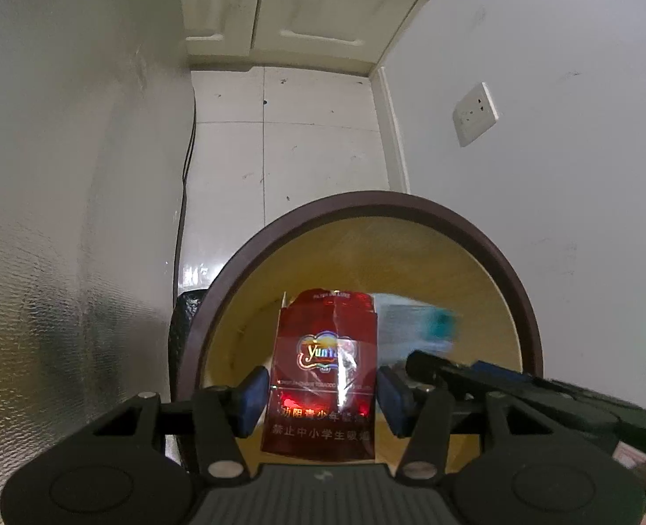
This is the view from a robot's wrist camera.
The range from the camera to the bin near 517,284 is 21 cm.
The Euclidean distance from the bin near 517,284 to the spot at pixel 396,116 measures 69 cm.
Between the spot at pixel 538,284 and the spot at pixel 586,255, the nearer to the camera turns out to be the spot at pixel 586,255.
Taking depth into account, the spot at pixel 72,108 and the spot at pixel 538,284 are 58 cm apart.
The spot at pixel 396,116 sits 77 cm from the camera.
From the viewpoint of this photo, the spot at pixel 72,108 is 20 cm away.
